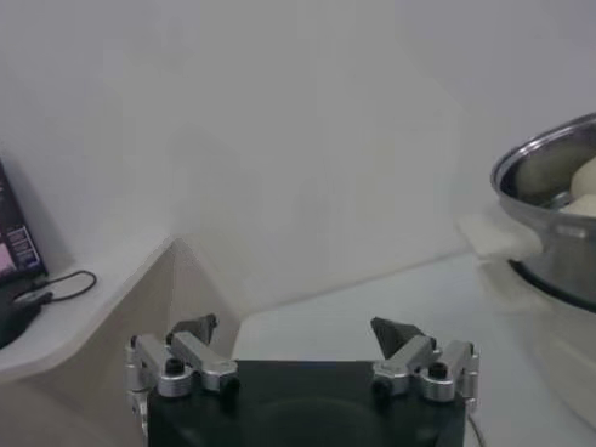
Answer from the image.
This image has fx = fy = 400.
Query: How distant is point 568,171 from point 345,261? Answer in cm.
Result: Approx. 37.4 centimeters
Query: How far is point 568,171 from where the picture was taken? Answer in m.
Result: Approx. 0.424 meters
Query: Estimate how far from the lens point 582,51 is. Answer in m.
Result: Approx. 0.586 meters
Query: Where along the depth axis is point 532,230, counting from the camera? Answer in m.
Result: Approx. 0.312 meters
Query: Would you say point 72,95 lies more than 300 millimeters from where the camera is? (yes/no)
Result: Yes
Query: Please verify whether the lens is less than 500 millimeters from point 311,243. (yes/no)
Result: No
